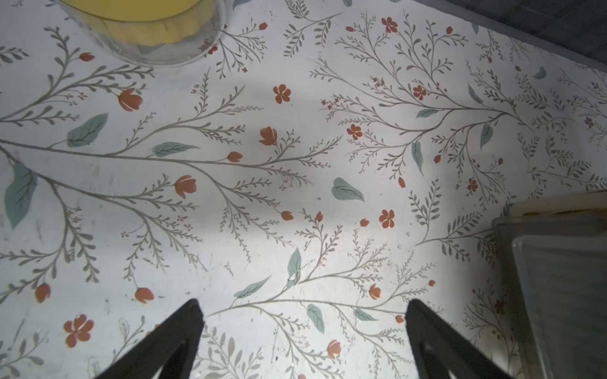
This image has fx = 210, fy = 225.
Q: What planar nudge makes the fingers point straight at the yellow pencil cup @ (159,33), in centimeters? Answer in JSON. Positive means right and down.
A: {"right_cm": -9.2, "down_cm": -11.0}
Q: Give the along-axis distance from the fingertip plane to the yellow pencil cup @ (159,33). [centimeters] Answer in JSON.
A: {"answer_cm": 10.1}
